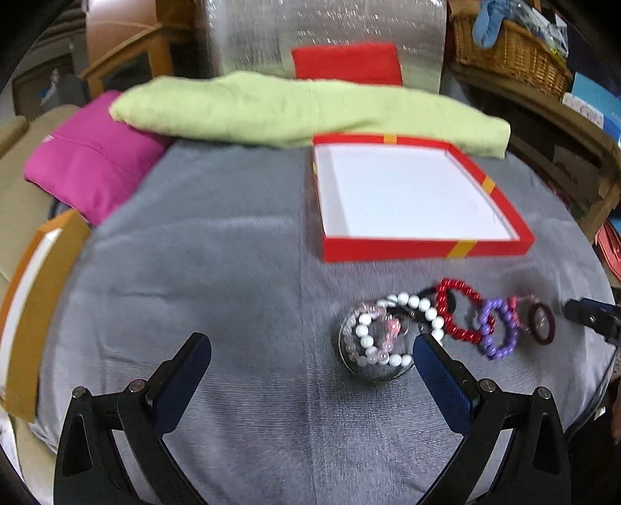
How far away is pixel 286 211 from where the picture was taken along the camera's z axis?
27.7cm

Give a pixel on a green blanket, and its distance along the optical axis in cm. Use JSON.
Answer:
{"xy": [303, 109], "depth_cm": 37.4}

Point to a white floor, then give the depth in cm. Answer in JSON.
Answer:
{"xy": [411, 194], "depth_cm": 28.1}

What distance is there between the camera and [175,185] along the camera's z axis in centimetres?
34.0

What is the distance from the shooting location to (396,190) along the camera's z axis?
28.8 centimetres

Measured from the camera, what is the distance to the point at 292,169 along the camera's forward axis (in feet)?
1.134

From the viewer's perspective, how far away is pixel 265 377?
157 millimetres

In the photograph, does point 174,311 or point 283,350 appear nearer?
point 283,350

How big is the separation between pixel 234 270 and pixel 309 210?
11.5 centimetres

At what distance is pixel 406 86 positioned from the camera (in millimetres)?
730

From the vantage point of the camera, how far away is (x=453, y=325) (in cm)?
16.1

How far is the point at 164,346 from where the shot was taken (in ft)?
0.559

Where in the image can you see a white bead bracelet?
[388, 330]

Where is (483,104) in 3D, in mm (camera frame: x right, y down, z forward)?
(810, -762, 692)

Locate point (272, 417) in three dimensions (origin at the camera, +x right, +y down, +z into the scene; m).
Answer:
(-0.026, 0.104, 0.140)

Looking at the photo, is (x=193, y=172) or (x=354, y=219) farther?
(x=193, y=172)

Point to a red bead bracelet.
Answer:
[458,311]

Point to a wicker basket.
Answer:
[512, 43]

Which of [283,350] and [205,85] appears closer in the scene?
[283,350]

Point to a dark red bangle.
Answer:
(542, 324)

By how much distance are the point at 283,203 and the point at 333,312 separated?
0.160 metres

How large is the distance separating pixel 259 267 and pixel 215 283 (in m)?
0.045

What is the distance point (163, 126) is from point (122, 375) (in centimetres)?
42.8
